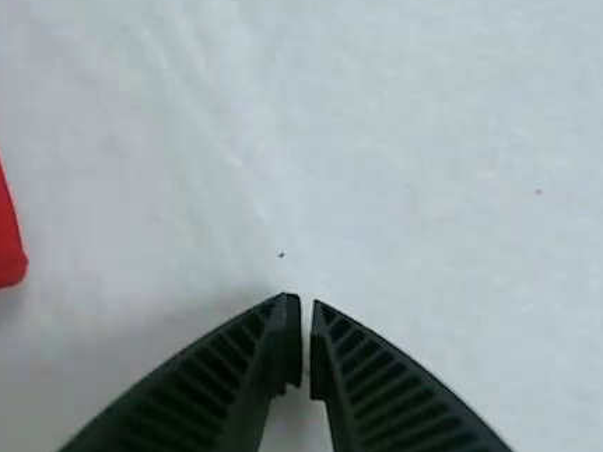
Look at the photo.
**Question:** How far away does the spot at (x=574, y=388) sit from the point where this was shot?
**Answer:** ~5.2 in

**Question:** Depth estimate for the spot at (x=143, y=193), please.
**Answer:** ~5.3 in

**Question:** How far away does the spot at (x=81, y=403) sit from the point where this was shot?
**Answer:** ~5.1 in

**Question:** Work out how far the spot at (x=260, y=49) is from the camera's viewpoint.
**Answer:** ~5.4 in

